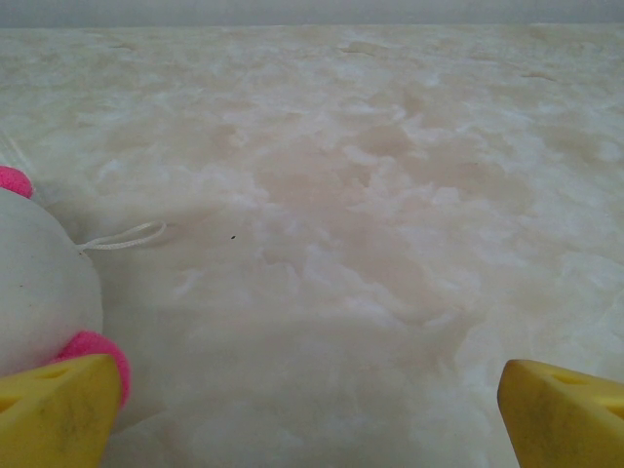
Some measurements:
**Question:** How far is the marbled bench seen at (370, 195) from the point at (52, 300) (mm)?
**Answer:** 167 millimetres

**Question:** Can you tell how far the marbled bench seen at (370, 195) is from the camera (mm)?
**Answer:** 226 millimetres

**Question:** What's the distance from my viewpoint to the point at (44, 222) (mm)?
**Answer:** 134 millimetres

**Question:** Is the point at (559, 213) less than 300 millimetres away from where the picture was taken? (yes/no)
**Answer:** yes

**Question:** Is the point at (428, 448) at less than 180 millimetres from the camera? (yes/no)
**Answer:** yes

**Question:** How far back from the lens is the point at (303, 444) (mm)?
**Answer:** 139 millimetres

